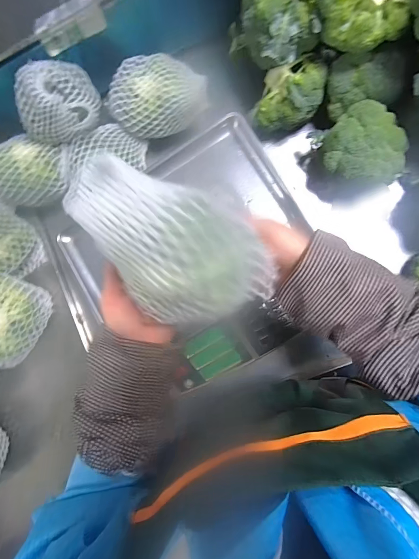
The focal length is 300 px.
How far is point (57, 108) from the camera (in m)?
0.424
